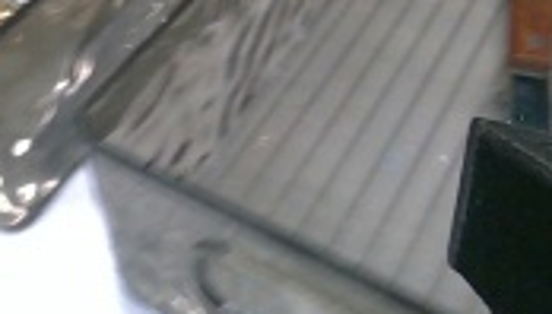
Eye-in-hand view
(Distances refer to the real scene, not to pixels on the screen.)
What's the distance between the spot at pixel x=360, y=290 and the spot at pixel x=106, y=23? 12.4 cm
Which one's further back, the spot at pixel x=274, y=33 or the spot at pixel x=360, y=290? the spot at pixel x=274, y=33
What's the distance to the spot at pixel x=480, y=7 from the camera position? 28.8 cm
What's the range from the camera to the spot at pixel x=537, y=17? 27.1 cm
